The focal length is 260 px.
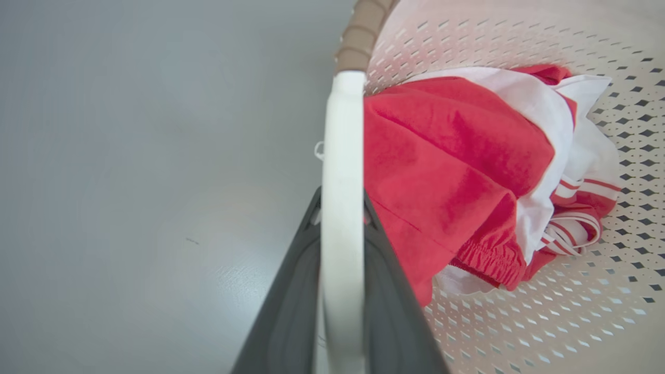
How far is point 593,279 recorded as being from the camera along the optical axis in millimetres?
190

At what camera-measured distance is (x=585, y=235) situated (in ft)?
0.641

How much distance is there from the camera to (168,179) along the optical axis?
213 millimetres

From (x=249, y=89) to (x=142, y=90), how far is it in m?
0.090

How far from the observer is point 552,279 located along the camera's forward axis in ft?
0.662

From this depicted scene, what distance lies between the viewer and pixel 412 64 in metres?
0.150

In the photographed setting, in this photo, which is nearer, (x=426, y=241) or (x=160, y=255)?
(x=426, y=241)

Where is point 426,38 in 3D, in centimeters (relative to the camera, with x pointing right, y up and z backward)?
(5.0, 7.3, -13.1)

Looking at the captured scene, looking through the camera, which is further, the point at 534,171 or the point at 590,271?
the point at 590,271

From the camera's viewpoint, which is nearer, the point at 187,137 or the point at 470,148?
the point at 470,148

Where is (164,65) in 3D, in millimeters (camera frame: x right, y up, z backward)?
(-140, 95, -208)

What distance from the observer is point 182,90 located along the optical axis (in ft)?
0.686

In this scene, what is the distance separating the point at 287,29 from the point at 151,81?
0.405ft

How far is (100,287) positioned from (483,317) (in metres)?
0.319

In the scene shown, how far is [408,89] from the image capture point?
0.152 m

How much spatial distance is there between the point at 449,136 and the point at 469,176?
0.97 inches

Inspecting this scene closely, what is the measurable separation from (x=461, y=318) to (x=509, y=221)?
0.306 feet

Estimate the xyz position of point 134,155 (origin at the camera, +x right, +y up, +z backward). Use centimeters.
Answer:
(-16.7, 1.9, -21.1)

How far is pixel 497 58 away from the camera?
0.160m

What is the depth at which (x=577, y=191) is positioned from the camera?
0.196 m

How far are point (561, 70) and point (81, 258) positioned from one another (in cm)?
40.7
